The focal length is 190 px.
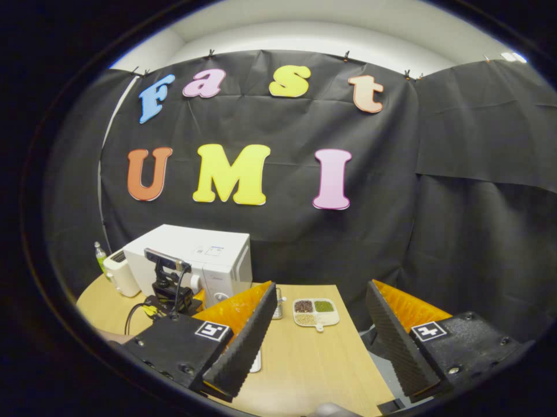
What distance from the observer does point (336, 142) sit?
0.81 meters

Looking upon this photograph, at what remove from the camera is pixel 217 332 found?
2.76 inches

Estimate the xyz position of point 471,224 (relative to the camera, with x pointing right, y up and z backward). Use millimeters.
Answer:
(730, -66, -415)

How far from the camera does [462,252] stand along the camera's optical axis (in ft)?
1.45

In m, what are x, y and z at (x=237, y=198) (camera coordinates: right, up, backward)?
(-0.200, 0.055, -0.876)

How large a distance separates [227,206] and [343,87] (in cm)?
92.7

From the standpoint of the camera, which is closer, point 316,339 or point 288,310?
point 316,339

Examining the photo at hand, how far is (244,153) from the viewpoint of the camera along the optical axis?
848 millimetres

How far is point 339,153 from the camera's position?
80.7cm

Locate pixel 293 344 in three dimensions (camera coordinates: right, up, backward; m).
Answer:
(0.016, -0.460, -0.412)

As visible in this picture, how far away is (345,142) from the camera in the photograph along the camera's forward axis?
2.622ft

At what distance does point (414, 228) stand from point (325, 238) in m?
0.49

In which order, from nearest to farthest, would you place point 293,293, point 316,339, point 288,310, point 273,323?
point 316,339, point 273,323, point 288,310, point 293,293

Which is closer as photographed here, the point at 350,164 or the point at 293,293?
the point at 293,293

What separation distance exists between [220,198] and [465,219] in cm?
109.9

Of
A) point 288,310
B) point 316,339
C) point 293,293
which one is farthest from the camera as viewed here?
point 293,293

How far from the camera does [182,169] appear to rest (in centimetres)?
79.6

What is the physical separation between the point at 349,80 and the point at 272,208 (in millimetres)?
904

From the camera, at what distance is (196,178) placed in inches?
32.64

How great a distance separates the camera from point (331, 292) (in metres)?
0.69

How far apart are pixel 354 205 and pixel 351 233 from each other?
15.7cm

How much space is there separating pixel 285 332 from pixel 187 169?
2.828 ft

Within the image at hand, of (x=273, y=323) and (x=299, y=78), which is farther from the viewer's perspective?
(x=299, y=78)
